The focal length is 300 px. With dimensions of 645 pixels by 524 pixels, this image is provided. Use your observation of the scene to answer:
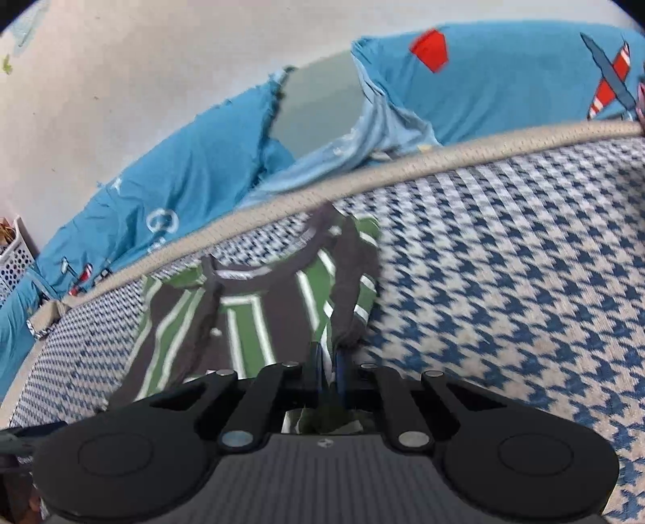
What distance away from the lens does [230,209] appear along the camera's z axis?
1.325 feet

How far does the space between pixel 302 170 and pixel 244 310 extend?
194 millimetres

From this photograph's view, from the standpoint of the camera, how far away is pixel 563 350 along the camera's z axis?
0.131 meters

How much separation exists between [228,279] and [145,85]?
16.45 inches

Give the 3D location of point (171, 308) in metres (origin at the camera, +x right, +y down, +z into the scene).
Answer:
(-0.164, 0.030, 0.291)

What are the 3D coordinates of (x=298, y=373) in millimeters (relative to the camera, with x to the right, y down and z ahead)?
(-9, 31, 98)

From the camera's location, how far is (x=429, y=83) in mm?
288

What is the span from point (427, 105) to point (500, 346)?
0.289 metres

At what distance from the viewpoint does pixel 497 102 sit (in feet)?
0.906

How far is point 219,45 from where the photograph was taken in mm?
338

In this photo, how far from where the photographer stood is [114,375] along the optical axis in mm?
298

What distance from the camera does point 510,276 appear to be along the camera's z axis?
0.181 metres

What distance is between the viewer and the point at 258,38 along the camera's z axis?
13.01 inches

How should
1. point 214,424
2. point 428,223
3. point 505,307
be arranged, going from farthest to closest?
1. point 428,223
2. point 505,307
3. point 214,424

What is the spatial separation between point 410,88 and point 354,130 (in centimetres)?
9.0

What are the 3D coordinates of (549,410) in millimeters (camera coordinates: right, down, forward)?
(119, 68, 115)

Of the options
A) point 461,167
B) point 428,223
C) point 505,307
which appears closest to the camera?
point 505,307

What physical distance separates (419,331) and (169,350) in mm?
224

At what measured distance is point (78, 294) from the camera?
1.855 ft

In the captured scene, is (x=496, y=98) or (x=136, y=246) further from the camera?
(x=136, y=246)

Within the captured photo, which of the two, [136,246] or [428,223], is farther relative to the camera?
[136,246]

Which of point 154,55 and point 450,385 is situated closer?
point 450,385

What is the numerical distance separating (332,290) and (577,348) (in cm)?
17.7
